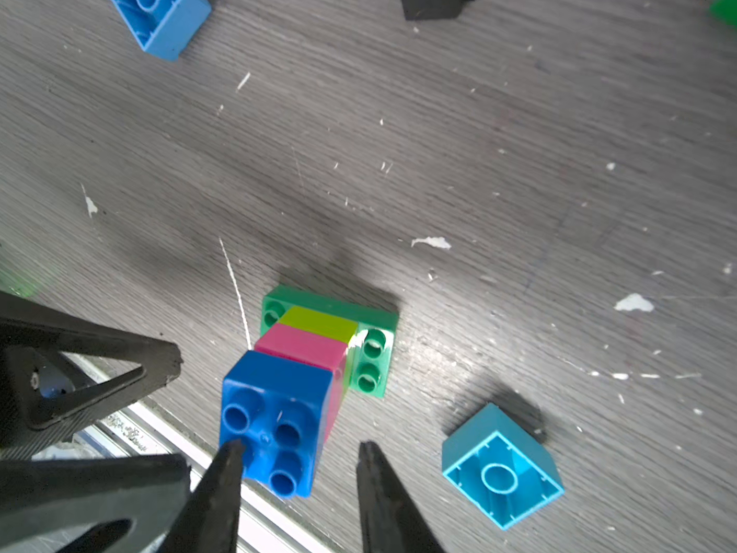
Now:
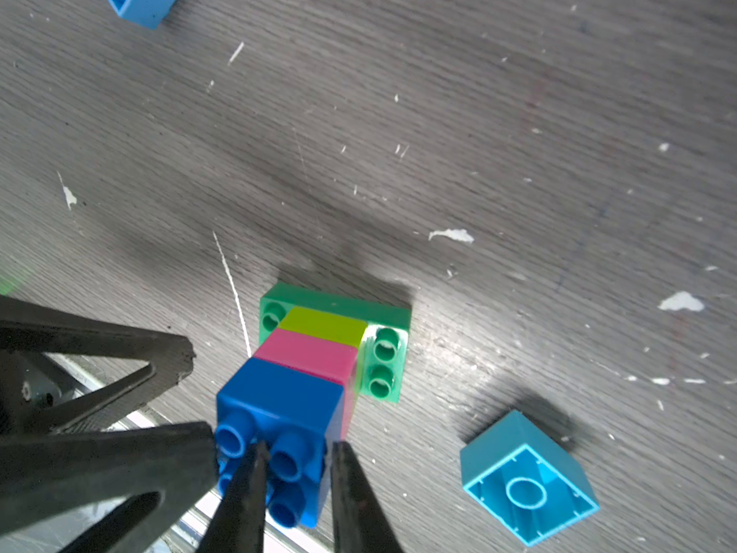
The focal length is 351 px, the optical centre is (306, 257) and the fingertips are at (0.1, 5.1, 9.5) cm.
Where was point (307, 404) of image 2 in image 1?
[303, 386]
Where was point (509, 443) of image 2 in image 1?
[483, 431]
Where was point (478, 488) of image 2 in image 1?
[456, 474]
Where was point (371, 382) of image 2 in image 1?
[359, 378]
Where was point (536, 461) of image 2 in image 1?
[506, 447]
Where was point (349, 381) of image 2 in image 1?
[339, 373]
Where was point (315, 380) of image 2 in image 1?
[309, 368]
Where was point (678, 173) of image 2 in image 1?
[624, 189]
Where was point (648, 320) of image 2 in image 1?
[606, 319]
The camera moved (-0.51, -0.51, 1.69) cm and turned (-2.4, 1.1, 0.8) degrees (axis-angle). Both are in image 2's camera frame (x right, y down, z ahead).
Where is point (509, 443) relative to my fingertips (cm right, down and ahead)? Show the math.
Same point in image 1: (483, 431)
Lens distortion: small
With the camera's turn undone = (483, 431) rotated by (2.4, -1.1, -0.8) degrees = (474, 409)
Shift in x = 474 - 509 = -35 px
Pixels from centre = 474 - 306 = 168 px
Depth = (focal length × move right - pixels from centre × move ahead) / shift = (351 × (-0.51) - 168 × 1.69) / (-35) = (-179.01 - 283.92) / (-35) = -462.93 / (-35) = 13.2 cm
Right of the camera ≈ 7.7 cm
Down from the camera ≈ 6.5 cm
From the fingertips = (right, down, depth) - fingertips = (7.7, 6.5, 13.2) - (0.1, 5.1, 9.5) = (7.6, 1.4, 3.7) cm
Would closing now pinch that exact spot? no
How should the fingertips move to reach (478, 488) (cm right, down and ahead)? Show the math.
Same point in image 1: (456, 474)
Lens distortion: small
With the camera's turn undone = (456, 474) rotated by (2.4, -1.1, -0.8) degrees = (447, 451)
Shift in y = 451 - 488 = -37 px
Pixels from centre = 451 - 257 = 194 px
Depth = (focal length × move down - pixels from centre × move ahead) / shift = (351 × (-0.51) - 194 × 1.69) / (-37) = (-179.01 - 327.86) / (-37) = -506.87 / (-37) = 13.7 cm
Right of the camera ≈ 6.7 cm
Down from the camera ≈ 8.4 cm
From the fingertips = (right, down, depth) - fingertips = (6.7, 8.4, 13.7) - (0.1, 5.1, 9.5) = (6.6, 3.3, 4.2) cm
Would closing now pinch that exact spot? no
